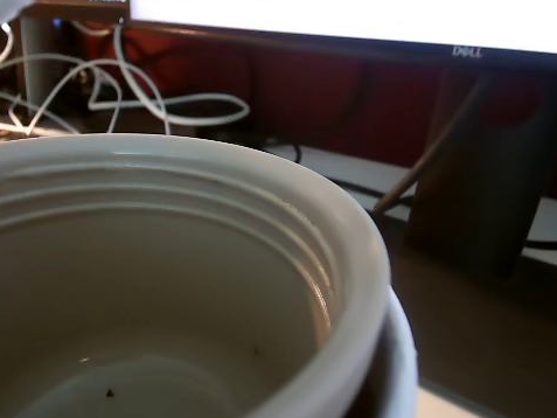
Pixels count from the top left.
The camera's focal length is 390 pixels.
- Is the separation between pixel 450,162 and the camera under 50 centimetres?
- Yes.
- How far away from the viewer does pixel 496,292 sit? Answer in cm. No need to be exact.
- 30 centimetres.
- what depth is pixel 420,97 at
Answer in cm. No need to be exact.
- 54 centimetres.
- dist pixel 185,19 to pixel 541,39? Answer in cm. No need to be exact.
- 28 centimetres.
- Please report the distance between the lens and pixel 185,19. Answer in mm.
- 344 millimetres.
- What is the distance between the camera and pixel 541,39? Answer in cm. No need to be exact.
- 20 centimetres.
